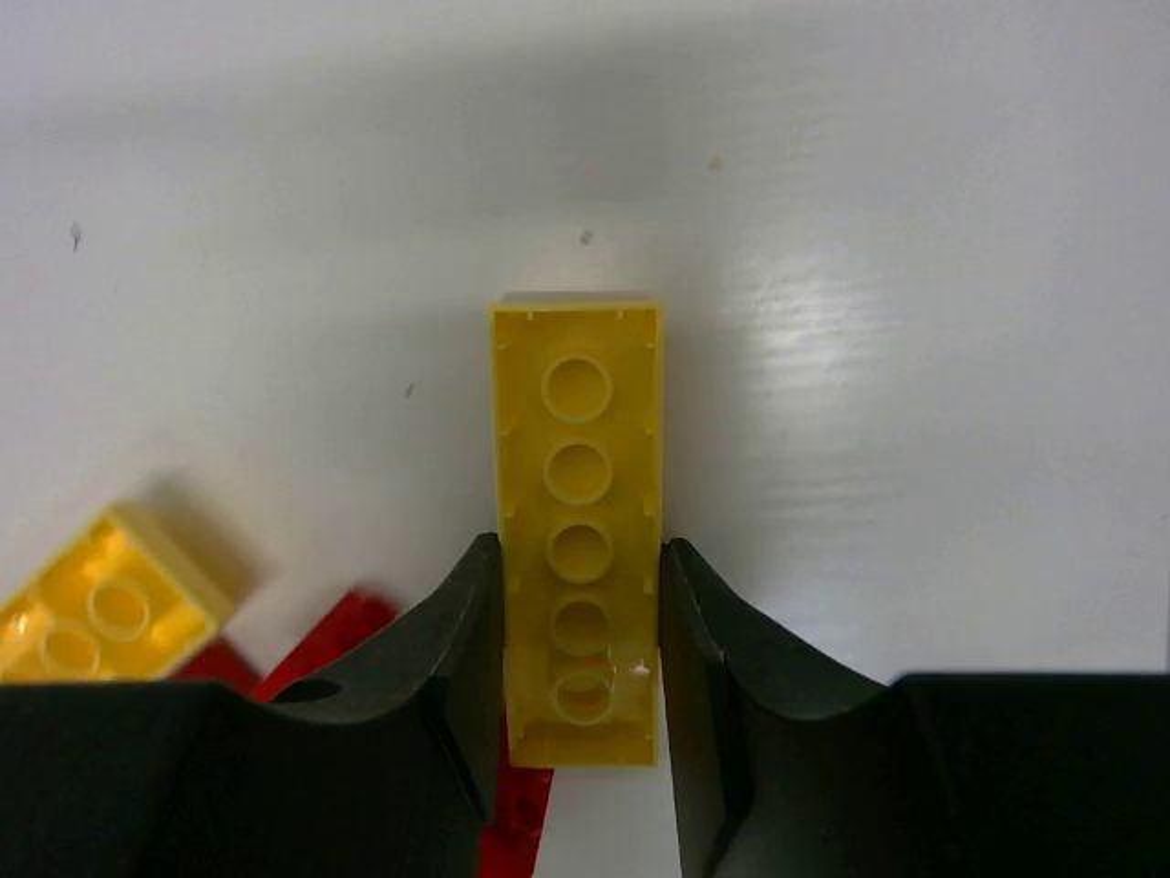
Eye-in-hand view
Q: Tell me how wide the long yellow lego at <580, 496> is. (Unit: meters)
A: 0.030 m
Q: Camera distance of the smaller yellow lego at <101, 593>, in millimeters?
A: Roughly 139 mm.
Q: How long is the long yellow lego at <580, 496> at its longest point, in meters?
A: Estimated 0.088 m.
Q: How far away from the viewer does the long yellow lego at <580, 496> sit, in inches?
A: It's 5.1 in away.
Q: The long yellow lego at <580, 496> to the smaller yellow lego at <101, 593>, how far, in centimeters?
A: About 9.6 cm, straight-line.
